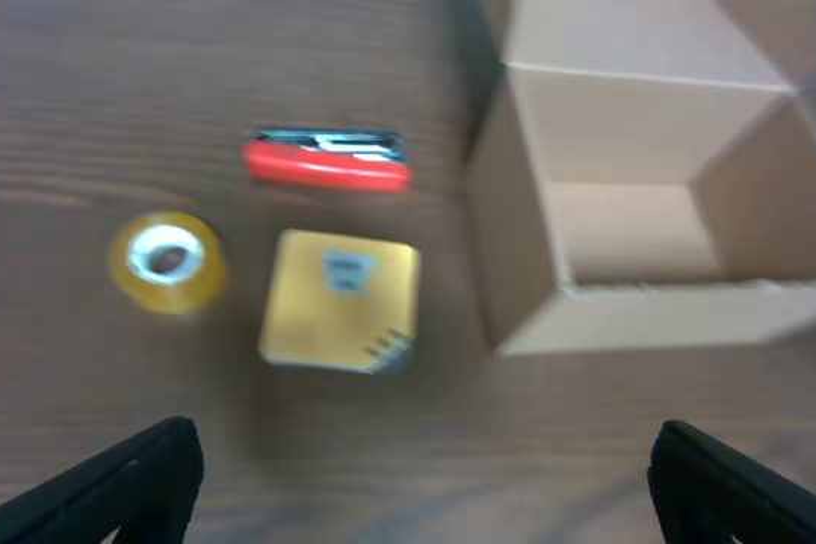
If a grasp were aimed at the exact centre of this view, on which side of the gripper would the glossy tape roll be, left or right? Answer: left
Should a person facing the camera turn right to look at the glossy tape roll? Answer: yes
